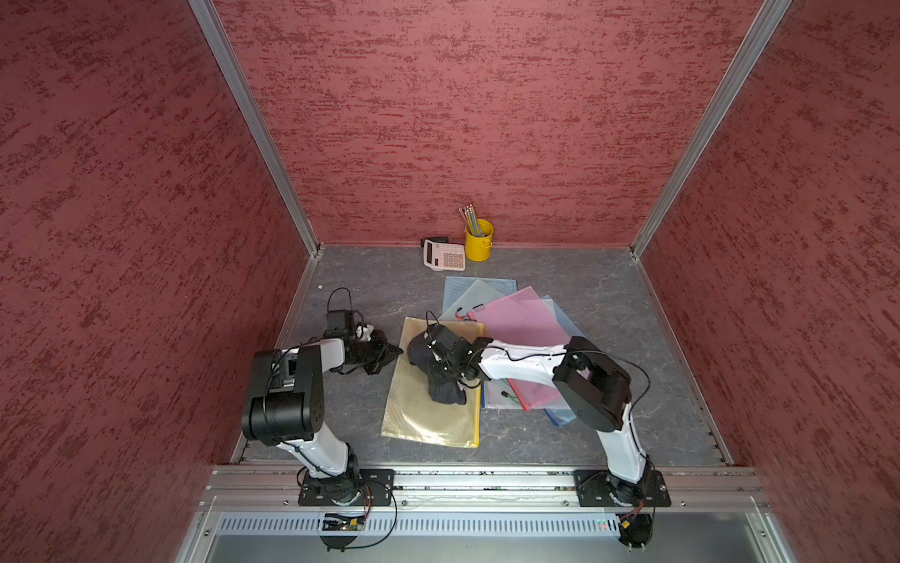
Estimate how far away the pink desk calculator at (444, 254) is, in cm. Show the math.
Endpoints: (423, 254), (465, 254)
True size ~ 15.0 cm
Size in the image = 465 - 423 = 42 px
Focal length ~ 340 px
Distance from the camera = focal length * true size / size in the image = 340 * 15.0 / 42 = 121.4 cm
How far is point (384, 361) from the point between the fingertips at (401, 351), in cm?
8.3
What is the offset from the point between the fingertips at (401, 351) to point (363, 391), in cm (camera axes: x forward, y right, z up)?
-4.7, -9.3, -9.4
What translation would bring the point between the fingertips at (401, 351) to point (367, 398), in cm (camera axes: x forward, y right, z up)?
-5.8, -7.9, -10.9
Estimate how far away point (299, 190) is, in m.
1.080
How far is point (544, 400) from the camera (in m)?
0.881
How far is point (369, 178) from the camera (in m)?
1.042
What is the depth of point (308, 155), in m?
0.988
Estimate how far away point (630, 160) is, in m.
0.996
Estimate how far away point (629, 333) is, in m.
1.015
